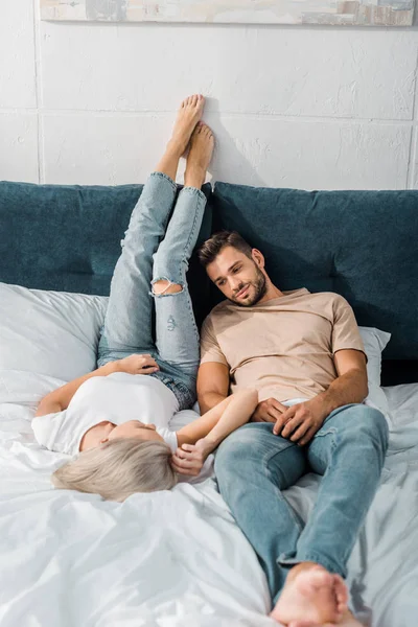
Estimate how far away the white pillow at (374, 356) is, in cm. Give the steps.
Endpoints: (387, 332), (387, 422)
Physical size ≈ 29.1 cm
Apparent size = 422 - 332 = 90 px
Focal length ≈ 730 px
Depth = focal length × physical size / apparent size = 730 × 29.1 / 90 = 236.0 cm
